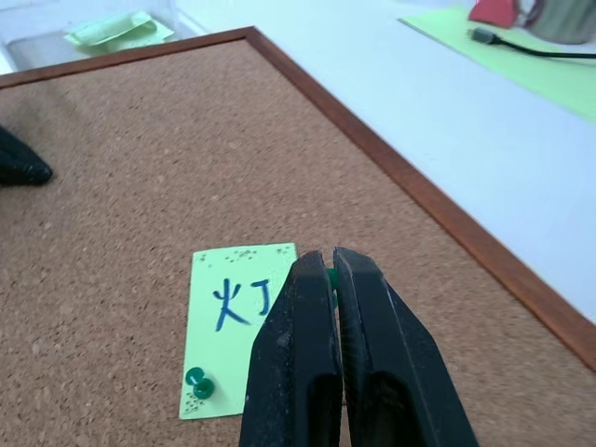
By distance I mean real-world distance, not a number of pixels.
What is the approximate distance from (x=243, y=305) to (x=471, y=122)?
21.1 cm

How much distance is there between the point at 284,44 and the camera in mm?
328

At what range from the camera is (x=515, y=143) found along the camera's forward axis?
0.247 metres

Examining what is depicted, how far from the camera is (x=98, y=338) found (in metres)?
0.147

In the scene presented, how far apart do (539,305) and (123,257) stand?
0.192 m

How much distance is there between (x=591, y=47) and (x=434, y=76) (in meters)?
0.180

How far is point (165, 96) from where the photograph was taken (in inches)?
10.46

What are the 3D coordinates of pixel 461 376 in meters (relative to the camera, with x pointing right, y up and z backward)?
(0.066, -0.059, -0.141)

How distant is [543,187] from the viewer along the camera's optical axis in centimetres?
22.1

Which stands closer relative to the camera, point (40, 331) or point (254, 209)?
point (40, 331)

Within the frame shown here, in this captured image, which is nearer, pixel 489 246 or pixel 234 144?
pixel 489 246

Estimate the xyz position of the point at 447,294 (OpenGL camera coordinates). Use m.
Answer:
(0.070, -0.031, -0.165)

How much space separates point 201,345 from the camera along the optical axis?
14.6 cm

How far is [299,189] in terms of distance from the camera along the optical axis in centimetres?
20.7

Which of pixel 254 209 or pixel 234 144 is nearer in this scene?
pixel 254 209

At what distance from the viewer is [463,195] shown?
0.213 m

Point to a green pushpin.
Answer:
(331, 277)
